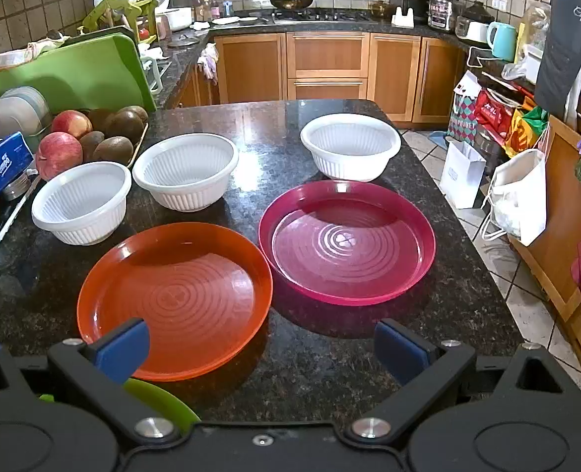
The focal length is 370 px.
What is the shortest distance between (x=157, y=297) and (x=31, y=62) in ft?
2.03

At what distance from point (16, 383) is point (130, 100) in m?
0.80

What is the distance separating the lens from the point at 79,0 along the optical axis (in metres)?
1.47

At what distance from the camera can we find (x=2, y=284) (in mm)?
359

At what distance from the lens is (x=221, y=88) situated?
2627 mm

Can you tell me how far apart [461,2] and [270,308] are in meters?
3.01

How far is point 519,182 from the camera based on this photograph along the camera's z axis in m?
1.38

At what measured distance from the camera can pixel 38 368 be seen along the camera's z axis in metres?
0.07

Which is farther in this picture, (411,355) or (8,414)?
(411,355)

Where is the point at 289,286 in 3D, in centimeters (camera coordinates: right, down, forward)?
(-0.1, 5.1, 37.0)

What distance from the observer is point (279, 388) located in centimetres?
28.6

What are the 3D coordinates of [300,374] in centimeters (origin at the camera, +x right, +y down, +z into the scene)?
(1.0, 11.6, 29.7)

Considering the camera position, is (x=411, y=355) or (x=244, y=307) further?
(x=244, y=307)

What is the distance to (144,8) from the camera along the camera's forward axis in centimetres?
182.4

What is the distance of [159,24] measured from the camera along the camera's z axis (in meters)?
2.04

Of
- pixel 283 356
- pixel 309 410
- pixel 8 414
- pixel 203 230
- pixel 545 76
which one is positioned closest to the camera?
pixel 8 414

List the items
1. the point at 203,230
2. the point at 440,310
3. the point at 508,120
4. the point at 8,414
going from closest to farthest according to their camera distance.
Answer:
the point at 8,414 → the point at 440,310 → the point at 203,230 → the point at 508,120

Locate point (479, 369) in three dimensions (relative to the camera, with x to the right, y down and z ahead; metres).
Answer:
(0.049, 0.034, 0.082)

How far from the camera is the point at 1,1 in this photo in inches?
33.57

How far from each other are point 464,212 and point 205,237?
210.3 cm

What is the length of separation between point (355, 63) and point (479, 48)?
3.202 ft

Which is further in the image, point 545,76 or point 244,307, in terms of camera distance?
point 545,76

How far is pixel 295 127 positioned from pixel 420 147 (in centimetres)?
241.2
